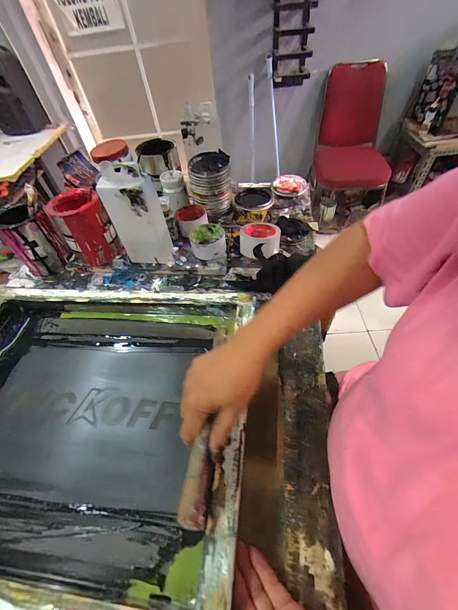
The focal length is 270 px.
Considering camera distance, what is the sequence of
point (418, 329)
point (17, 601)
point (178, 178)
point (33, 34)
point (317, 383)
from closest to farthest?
point (418, 329)
point (17, 601)
point (317, 383)
point (178, 178)
point (33, 34)

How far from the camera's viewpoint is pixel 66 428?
44.3 centimetres

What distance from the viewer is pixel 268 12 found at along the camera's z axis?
1.410 metres

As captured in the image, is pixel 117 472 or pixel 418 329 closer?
pixel 418 329

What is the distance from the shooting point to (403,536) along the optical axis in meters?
0.219

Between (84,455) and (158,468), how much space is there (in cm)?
11.8

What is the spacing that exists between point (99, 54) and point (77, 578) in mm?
2326

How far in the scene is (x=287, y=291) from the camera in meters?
0.350

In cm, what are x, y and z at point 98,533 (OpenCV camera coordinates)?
(-16.6, 29.1, 34.8)

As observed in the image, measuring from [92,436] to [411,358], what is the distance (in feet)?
1.477

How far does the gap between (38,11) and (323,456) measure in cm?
232.4

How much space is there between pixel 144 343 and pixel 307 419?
32.1 centimetres

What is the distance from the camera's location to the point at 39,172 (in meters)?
1.743

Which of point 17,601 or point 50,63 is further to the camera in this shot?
point 50,63

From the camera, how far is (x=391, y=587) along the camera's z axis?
0.222 metres

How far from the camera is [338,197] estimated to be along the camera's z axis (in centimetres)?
196.0

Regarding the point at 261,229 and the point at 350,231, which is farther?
the point at 261,229

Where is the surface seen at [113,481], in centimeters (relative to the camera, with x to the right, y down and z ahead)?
(-16.4, 25.1, 38.8)

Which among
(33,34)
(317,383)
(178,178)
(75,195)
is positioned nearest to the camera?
(317,383)

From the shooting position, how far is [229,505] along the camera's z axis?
1.064 feet

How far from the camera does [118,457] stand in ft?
1.342

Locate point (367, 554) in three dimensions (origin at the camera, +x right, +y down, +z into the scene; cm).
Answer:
(13.0, 23.5, 25.8)

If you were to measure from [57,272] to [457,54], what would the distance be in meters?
2.265
